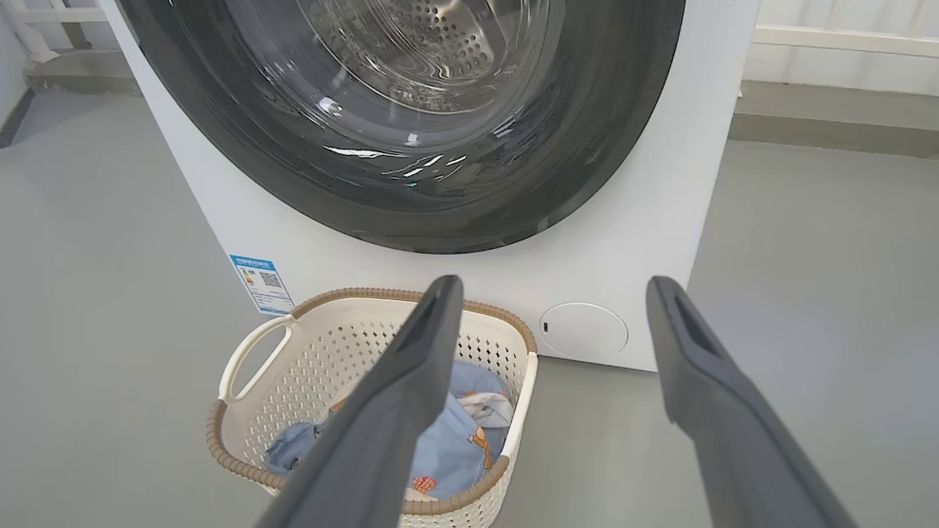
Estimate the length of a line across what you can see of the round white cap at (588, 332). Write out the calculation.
Real span ≈ 10.5 cm
Edges: (538, 325), (628, 338)
Span in the image = √((628 - 538)² + (338 - 325)²) = 91 px
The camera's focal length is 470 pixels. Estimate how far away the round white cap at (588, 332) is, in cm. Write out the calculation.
Distance = focal length × real span / span in the image = 470 × 10.5 / 91 = 54.2 cm
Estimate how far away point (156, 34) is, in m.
0.39
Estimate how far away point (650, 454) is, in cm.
50.1
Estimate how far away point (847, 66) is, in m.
1.17
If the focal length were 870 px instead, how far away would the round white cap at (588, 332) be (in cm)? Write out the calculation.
Distance = focal length × real span / span in the image = 870 × 10.5 / 91 = 100.4 cm
